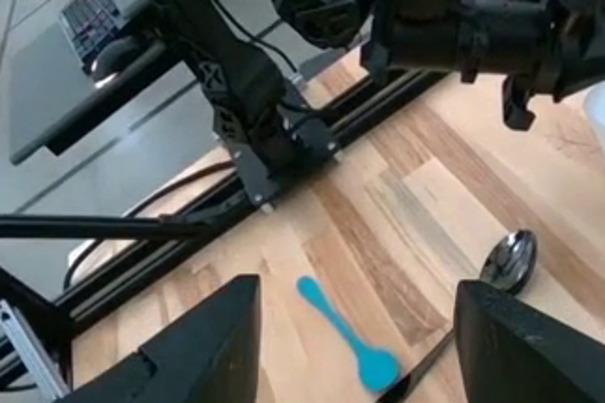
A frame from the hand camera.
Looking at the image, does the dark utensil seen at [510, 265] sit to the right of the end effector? Yep
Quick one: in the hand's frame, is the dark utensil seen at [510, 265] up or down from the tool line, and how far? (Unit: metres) 0.170 m down
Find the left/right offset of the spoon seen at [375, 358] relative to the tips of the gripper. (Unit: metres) 0.050 m right
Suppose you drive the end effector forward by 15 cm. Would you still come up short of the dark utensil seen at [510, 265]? Yep
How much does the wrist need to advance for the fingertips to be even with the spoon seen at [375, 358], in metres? About 0.354 m
